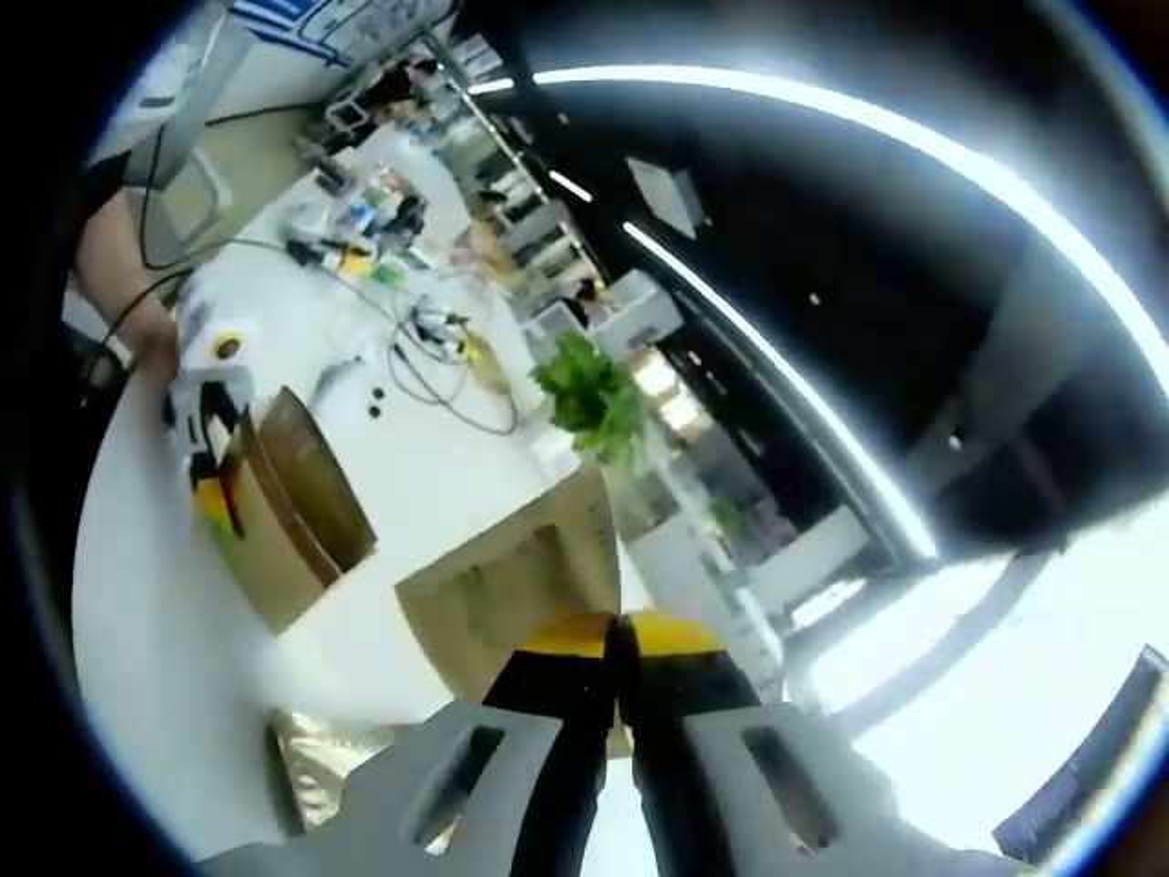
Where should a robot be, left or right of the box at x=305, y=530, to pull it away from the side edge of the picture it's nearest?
right

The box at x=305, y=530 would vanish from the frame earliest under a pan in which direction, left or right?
right

